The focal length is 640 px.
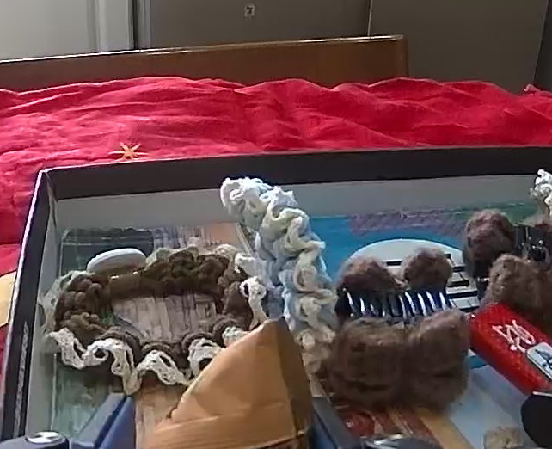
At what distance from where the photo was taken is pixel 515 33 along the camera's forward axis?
4.446 feet

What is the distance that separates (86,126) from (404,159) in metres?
0.18

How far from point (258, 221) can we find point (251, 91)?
0.733ft

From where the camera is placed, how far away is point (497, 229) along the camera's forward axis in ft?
0.79

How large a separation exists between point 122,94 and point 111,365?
236mm

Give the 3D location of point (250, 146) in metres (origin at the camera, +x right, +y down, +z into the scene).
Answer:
(-0.014, -0.043, 0.355)

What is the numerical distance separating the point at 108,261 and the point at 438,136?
0.25 metres

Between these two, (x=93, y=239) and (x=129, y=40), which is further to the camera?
(x=129, y=40)

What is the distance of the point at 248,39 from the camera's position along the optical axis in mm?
1231

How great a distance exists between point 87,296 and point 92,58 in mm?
369

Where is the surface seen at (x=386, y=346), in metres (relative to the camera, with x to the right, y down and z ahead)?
(0.033, 0.035, 0.184)

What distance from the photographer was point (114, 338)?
0.19 metres

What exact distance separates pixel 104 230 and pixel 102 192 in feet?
0.05

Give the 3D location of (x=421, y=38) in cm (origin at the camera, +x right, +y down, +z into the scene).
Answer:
(31.5, -39.7, 130.6)

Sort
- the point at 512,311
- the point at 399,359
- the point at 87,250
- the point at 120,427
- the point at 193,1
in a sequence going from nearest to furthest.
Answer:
the point at 120,427
the point at 399,359
the point at 512,311
the point at 87,250
the point at 193,1

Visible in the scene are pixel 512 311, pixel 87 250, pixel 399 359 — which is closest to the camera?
pixel 399 359

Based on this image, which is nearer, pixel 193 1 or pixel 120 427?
pixel 120 427

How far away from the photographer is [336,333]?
18.9cm

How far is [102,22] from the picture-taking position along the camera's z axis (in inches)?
58.06

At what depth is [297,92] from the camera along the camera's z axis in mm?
417

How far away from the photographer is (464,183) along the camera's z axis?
29.7 centimetres

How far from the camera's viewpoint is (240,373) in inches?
5.20

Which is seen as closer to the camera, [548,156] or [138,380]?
[138,380]
